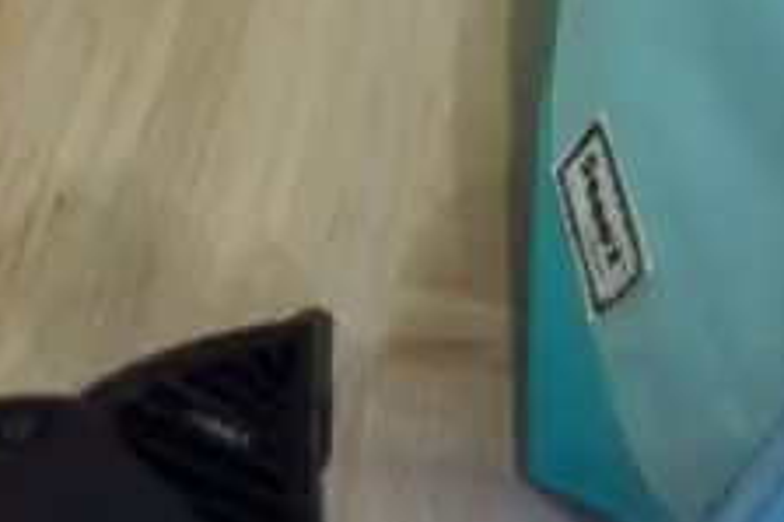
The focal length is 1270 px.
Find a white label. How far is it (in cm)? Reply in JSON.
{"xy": [596, 208], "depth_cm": 23.3}
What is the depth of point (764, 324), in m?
0.198
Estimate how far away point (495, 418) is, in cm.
25.2
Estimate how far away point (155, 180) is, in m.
0.269
